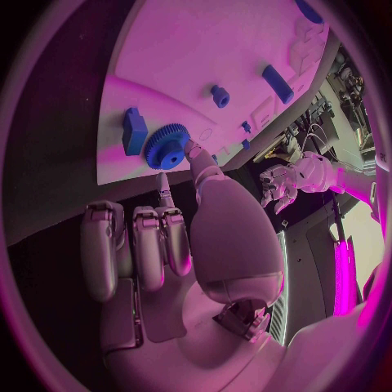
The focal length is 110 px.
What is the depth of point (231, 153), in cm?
32.2
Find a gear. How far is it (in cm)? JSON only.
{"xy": [167, 146], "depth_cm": 11.4}
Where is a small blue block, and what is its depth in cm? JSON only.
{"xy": [135, 131], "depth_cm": 6.2}
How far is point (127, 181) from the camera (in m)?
0.15
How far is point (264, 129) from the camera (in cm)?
29.6
